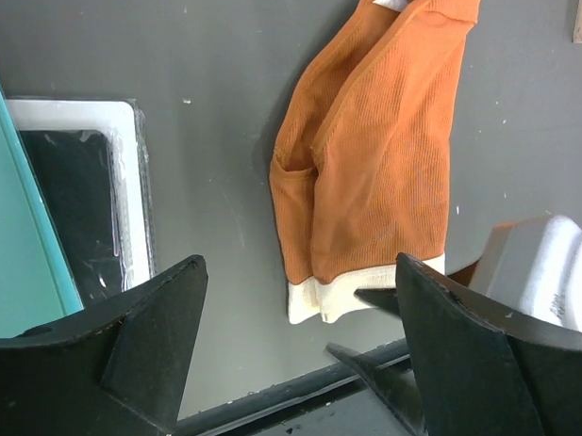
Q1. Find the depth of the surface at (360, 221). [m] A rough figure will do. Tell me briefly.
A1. About 0.27 meters from the camera.

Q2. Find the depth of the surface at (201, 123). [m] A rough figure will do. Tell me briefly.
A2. About 0.23 meters from the camera.

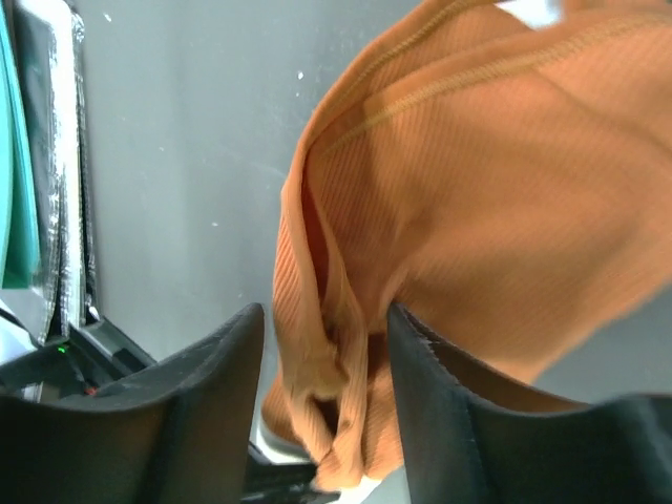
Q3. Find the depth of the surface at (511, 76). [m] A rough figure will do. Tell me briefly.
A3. About 0.10 meters from the camera.

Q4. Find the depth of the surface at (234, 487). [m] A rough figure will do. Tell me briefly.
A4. About 0.10 meters from the camera.

